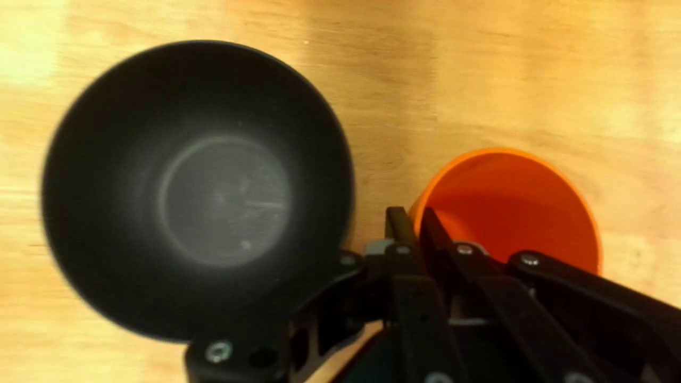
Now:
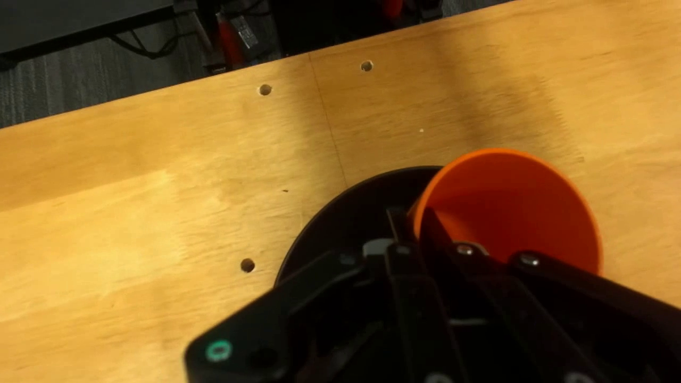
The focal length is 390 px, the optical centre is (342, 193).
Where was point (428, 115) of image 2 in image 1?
[318, 30]
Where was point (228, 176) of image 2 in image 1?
[116, 19]
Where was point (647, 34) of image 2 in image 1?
[550, 31]
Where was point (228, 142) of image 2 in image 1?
out of view
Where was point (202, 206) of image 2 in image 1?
[83, 37]
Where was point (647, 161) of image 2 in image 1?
[490, 141]
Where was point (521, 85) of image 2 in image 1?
[414, 35]
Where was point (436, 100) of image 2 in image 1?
[331, 20]
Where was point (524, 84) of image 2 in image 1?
[417, 35]
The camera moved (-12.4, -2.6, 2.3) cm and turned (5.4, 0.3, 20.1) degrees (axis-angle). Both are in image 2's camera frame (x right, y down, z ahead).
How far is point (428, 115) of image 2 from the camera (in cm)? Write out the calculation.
In image 1: (318, 30)
Lens distortion: small
With the camera's turn undone = (318, 30) rotated by (-5.4, -0.3, -20.1) degrees = (270, 89)
Disparity in x = 270 − 428 = -158 px
Pixels from centre = 270 − 342 = -72 px
Depth = (focal length × move right − pixels from centre × move ahead) ÷ disparity = (390 × (-12.4) − (-72) × 2.3) ÷ (-158) = (-4836 − (-165.6)) ÷ (-158) = -4670.4 ÷ (-158) = 29.6 cm
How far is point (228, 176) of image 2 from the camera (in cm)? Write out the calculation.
In image 1: (116, 19)
Lens distortion: small
With the camera's turn undone = (116, 19) rotated by (-5.4, -0.3, -20.1) degrees = (81, 145)
Disparity in x = 81 − 228 = -147 px
Pixels from centre = 81 − 342 = -261 px
Depth = (focal length × move right − pixels from centre × move ahead) ÷ disparity = (390 × (-12.4) − (-261) × 2.3) ÷ (-147) = (-4836 − (-600.3)) ÷ (-147) = -4235.7 ÷ (-147) = 28.8 cm
